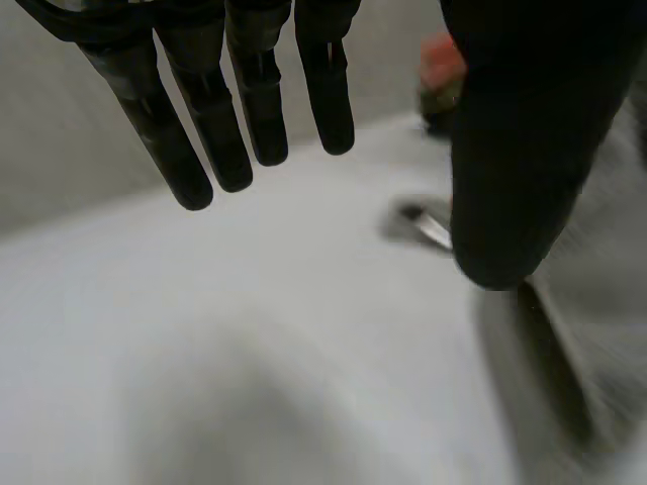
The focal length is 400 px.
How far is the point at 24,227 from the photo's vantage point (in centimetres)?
60.7

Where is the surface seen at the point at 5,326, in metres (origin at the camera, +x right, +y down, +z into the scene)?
(-0.296, 0.075, 0.365)

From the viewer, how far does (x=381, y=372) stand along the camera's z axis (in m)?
0.278

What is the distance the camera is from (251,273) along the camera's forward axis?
1.267ft

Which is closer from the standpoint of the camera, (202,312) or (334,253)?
(202,312)

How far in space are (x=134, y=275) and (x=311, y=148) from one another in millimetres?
523

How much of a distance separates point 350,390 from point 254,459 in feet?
0.243

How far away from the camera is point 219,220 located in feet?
1.752

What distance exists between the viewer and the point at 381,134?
888 millimetres

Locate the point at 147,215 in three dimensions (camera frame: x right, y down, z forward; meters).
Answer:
(-0.282, -0.048, 0.629)

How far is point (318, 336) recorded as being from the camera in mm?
307

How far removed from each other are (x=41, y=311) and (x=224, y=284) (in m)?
0.182

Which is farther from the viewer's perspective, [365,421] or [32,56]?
[32,56]

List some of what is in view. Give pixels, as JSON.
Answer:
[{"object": "towel", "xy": [607, 334]}]

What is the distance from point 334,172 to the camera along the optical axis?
2.170ft

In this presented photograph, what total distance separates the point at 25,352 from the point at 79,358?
58 millimetres

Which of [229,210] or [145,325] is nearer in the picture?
[145,325]

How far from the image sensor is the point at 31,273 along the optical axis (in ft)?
1.586
